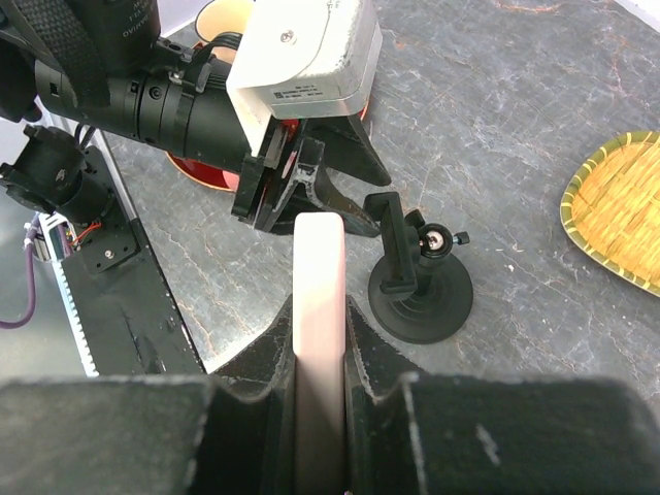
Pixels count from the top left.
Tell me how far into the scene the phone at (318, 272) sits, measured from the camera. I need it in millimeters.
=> Approximately 92 mm.
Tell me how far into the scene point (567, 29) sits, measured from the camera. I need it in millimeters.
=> Approximately 537 mm.
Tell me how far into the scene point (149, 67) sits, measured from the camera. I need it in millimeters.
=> Approximately 195 mm.
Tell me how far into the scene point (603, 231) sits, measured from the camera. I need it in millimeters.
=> Approximately 427 mm.
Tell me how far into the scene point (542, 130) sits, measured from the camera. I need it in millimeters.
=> Approximately 492 mm.
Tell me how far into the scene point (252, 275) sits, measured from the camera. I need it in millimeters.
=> Approximately 487 mm.
